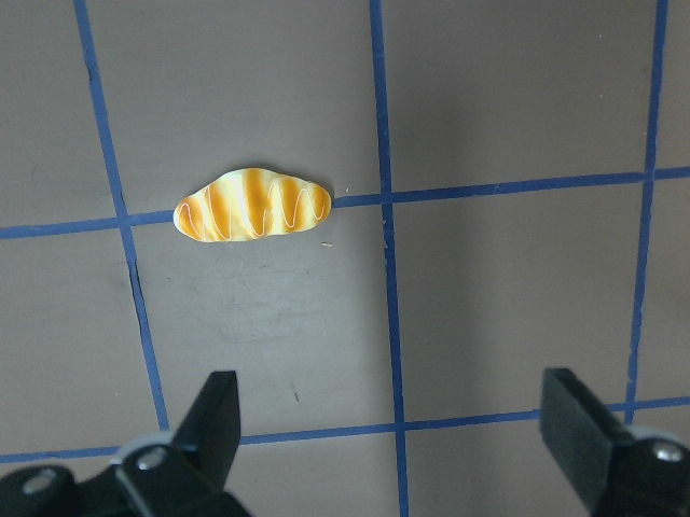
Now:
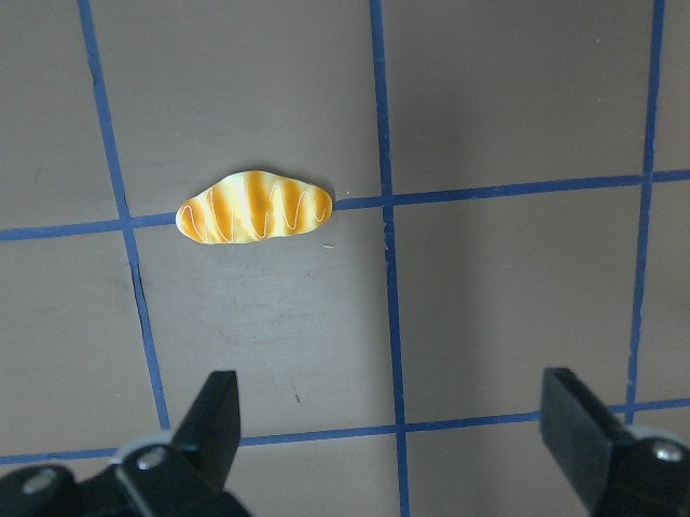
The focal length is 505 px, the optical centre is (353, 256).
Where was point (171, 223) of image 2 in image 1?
[169, 221]
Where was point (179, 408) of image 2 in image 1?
[178, 408]
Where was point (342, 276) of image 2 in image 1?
[341, 274]
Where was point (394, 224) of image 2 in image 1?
[393, 222]
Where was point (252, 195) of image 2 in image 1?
[251, 193]
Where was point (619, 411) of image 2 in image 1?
[619, 410]
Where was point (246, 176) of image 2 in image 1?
[244, 173]
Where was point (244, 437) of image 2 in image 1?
[243, 436]
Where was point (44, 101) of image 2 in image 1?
[40, 98]
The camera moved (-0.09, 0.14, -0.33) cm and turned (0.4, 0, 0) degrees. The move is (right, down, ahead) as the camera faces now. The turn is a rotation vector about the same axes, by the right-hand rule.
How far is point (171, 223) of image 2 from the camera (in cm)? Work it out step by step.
In image 1: (169, 221)
Lens distortion: small
Without the rotation = (169, 221) rotated by (-0.4, 0, 0) degrees = (169, 225)
Disparity in x = 169 - 171 = -2 px, too small to triangulate
Depth by eye ≈ 46.0 cm
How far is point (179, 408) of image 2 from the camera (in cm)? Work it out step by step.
In image 1: (178, 408)
Lens distortion: small
Without the rotation = (178, 408) rotated by (-0.4, 0, 0) degrees = (178, 412)
Disparity in y = 412 - 408 = 4 px, too small to triangulate
Depth by eye ≈ 51.2 cm
